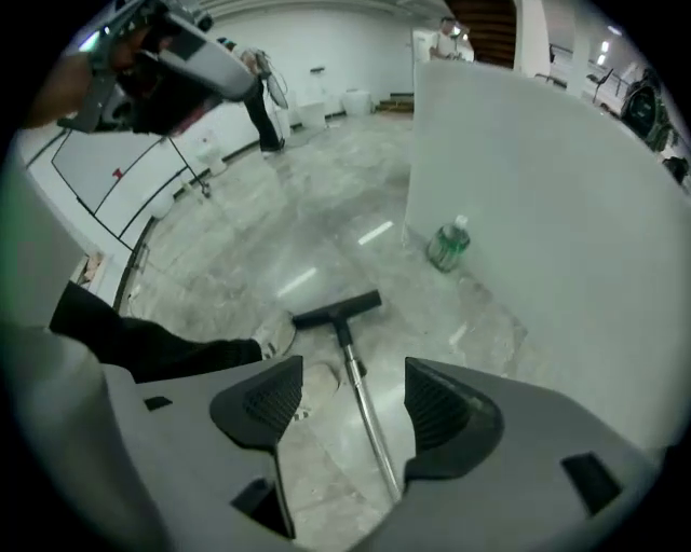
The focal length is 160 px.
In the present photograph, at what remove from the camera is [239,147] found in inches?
81.72

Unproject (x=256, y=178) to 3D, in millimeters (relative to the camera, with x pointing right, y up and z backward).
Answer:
(-850, 897, -1252)

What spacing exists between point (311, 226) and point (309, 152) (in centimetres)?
122.9

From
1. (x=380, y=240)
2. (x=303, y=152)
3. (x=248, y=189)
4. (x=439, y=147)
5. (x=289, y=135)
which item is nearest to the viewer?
(x=439, y=147)

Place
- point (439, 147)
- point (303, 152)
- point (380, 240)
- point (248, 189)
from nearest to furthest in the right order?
point (439, 147), point (380, 240), point (248, 189), point (303, 152)

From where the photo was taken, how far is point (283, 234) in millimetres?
744

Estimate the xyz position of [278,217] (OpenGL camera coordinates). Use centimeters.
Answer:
(-39.1, 32.4, -83.1)

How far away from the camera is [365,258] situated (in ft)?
1.959

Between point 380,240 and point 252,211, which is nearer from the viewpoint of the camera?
point 380,240

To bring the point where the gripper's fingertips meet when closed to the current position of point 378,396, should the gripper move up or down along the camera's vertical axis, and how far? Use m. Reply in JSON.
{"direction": "down", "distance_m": 0.263}

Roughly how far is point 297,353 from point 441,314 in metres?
0.453

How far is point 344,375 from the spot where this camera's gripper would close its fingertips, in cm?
37.9

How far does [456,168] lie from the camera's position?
339 millimetres

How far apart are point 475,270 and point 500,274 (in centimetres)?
8.7

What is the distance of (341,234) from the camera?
679 millimetres

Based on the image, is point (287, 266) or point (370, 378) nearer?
point (370, 378)

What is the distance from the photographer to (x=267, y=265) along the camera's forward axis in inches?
25.90

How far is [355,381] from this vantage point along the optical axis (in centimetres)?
37.5

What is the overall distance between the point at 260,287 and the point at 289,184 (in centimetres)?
80.9

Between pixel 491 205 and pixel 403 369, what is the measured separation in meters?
0.486

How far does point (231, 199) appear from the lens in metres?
1.125

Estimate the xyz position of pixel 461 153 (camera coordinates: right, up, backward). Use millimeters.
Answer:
(279, 303, -299)

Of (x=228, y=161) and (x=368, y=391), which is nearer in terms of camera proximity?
(x=368, y=391)

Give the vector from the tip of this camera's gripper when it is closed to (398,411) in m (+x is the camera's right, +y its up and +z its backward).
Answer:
(0.136, -0.297, -0.232)

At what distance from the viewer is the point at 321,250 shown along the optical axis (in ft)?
2.127

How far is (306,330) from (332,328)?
0.085m

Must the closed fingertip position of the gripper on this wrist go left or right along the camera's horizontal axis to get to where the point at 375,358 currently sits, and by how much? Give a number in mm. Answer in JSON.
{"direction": "right", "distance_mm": 80}
